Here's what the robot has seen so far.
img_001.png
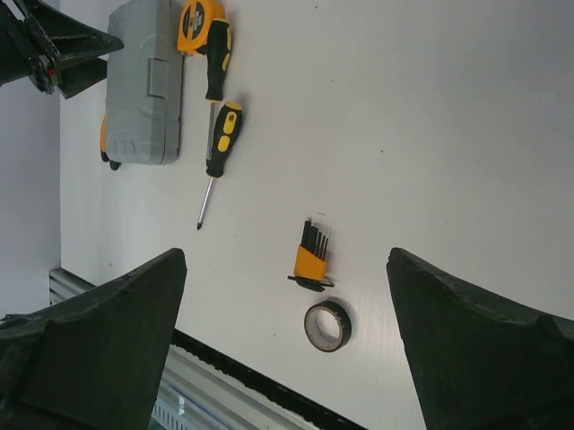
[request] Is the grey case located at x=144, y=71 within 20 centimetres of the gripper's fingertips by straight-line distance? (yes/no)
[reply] no
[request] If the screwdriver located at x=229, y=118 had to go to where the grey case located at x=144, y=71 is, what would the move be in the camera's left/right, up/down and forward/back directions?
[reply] left by 10.8 centimetres, up by 7.0 centimetres, forward by 5.0 centimetres
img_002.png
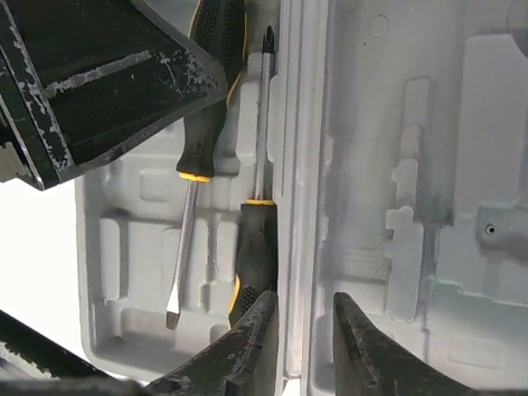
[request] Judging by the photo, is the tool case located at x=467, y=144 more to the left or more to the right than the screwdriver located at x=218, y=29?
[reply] right
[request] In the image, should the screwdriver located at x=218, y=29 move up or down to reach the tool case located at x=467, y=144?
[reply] down
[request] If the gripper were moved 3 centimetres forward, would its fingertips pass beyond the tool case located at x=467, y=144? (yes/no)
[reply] no
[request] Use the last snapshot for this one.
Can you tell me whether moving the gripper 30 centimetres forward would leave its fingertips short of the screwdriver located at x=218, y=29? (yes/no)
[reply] no
